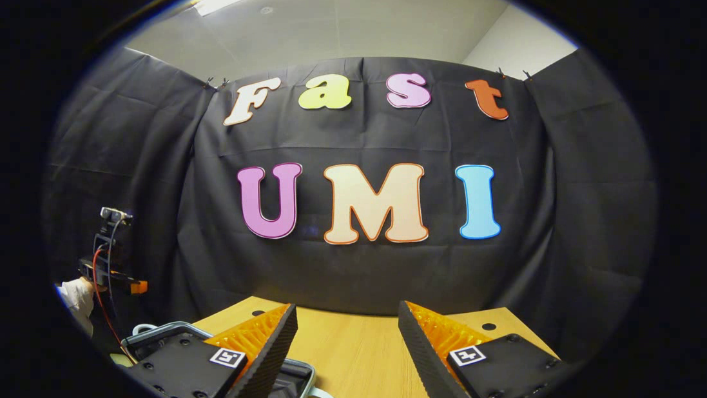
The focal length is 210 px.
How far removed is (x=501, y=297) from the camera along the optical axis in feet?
2.036

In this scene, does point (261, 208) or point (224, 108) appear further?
point (224, 108)

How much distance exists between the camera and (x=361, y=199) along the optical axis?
2.392 feet

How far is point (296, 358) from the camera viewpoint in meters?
0.395

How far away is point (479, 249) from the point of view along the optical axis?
0.651 m

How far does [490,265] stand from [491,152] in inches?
20.42

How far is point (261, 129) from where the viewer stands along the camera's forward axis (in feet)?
2.749

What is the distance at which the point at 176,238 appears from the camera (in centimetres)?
74.1

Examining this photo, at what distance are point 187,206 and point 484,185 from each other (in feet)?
4.451

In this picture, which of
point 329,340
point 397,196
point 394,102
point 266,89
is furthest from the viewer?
point 266,89

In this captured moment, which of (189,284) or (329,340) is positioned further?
(189,284)

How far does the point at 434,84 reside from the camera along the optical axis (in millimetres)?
790

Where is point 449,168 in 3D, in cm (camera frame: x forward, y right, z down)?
(72.2, 36.6, -13.7)

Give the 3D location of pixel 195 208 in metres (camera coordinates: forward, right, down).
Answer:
(0.801, -0.782, 0.036)

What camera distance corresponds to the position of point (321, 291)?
714 mm

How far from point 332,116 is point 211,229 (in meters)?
0.798

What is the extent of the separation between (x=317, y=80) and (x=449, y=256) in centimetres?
107.9

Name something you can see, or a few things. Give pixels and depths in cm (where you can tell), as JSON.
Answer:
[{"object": "suitcase", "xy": [289, 396]}, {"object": "table", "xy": [363, 364], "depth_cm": 39.2}]
